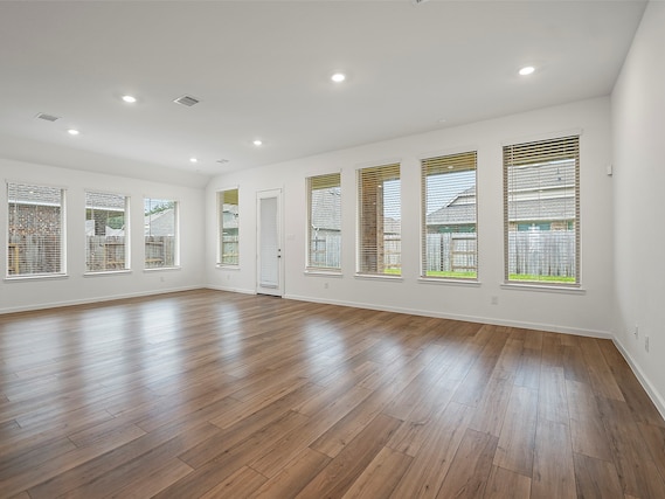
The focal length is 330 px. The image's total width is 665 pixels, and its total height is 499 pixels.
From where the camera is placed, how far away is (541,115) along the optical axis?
4498 millimetres

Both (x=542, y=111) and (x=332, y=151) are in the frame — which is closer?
(x=542, y=111)

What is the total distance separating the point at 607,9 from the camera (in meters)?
2.62

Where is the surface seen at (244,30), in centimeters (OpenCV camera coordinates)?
(-74, -184, 273)

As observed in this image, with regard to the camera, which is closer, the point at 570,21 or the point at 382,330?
the point at 570,21

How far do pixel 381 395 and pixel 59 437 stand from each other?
6.87 feet

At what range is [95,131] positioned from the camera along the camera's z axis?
4896mm

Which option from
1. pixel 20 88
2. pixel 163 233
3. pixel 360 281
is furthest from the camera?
pixel 163 233

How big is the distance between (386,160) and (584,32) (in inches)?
123

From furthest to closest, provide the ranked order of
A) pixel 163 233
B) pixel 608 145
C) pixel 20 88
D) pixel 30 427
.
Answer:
pixel 163 233
pixel 608 145
pixel 20 88
pixel 30 427

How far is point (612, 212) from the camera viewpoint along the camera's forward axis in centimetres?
407

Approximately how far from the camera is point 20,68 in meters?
3.12

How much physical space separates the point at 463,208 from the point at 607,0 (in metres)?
2.88

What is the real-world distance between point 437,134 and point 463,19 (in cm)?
266

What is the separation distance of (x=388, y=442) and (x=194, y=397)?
4.72ft

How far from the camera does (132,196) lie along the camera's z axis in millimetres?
7213

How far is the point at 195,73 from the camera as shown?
11.0ft

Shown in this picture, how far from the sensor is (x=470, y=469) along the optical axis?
1707 millimetres

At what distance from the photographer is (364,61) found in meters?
3.22

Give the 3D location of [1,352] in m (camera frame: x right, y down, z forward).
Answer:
(-3.58, 1.11, 3.38)

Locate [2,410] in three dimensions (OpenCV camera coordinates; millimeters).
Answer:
(-2293, 1120, 2174)

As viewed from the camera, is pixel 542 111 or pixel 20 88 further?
pixel 542 111

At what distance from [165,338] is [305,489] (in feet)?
10.3
